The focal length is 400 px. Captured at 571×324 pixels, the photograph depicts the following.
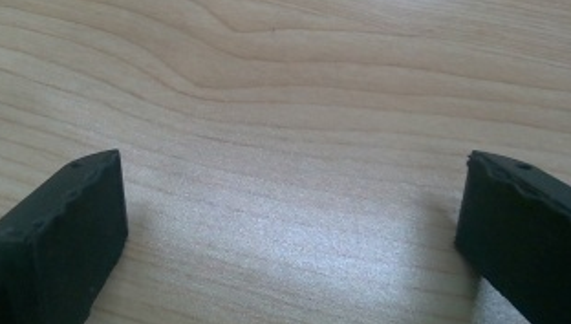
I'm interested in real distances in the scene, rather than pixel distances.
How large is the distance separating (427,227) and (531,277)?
0.108ft

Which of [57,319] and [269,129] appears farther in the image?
[269,129]

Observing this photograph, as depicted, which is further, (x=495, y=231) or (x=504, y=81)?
(x=504, y=81)

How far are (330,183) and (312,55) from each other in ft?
0.148

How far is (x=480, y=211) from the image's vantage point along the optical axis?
0.086 m

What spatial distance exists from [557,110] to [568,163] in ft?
0.059

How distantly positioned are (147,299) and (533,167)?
89 millimetres

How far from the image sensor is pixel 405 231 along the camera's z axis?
0.348ft

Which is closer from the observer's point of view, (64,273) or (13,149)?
(64,273)

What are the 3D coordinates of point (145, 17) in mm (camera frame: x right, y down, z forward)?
(-49, -50, 133)

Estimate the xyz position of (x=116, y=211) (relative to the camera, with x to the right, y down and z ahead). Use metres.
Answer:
(-0.036, 0.010, 0.081)

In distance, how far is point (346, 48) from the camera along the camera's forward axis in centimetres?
13.2

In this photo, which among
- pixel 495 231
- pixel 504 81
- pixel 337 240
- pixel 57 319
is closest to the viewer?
pixel 57 319

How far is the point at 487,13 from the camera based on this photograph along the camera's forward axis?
0.468 ft

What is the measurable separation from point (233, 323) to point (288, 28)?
9.4 centimetres

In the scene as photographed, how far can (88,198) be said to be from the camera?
0.229 ft

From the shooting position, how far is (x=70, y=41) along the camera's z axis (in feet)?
0.416

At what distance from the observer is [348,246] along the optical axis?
0.339 feet

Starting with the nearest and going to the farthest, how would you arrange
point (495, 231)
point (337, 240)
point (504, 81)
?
point (495, 231) → point (337, 240) → point (504, 81)

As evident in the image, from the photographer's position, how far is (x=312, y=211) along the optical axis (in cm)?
10.7

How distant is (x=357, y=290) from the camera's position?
9.9cm

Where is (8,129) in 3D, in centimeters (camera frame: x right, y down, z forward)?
(-8.2, -1.0, 11.1)

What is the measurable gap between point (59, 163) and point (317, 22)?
0.093m
